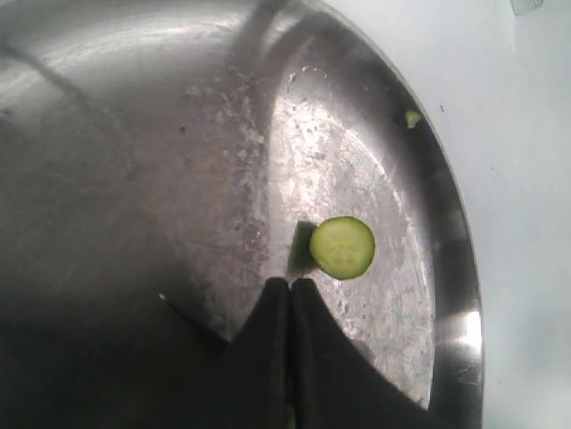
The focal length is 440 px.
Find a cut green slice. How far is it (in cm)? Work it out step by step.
Pixel: (342, 245)
Endpoints: (321, 224), (366, 269)
Apparent span = sqrt((366 - 321)**2 + (269 - 224)**2) = 64 px
Actual span ~ 2.2 cm
Depth = focal length * actual span / apparent span = 440 * 2.2 / 64 = 15.1 cm
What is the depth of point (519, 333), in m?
0.325
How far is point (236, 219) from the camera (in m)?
0.138
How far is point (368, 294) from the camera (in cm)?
18.7
